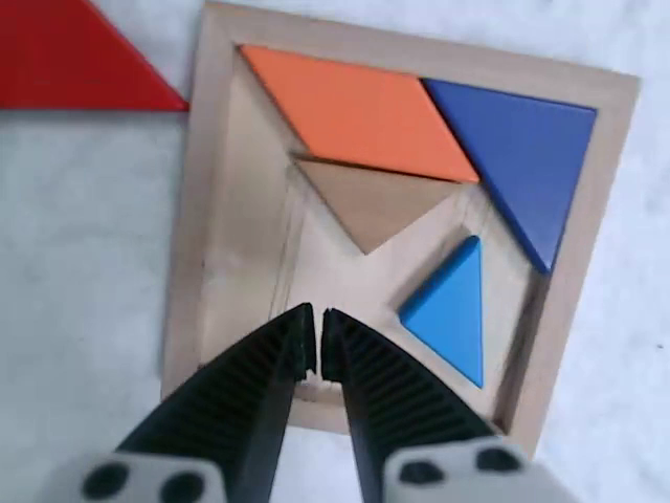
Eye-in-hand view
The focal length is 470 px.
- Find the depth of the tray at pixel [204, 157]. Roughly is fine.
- 148 millimeters
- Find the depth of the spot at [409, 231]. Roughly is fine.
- 154 millimeters
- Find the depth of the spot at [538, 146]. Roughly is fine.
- 137 millimeters
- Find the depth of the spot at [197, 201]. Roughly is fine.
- 152 millimeters
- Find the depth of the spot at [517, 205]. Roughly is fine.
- 142 millimeters
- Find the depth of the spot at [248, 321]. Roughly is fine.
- 164 millimeters
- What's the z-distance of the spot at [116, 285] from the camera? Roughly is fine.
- 166 millimeters
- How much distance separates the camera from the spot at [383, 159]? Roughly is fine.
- 142 millimeters
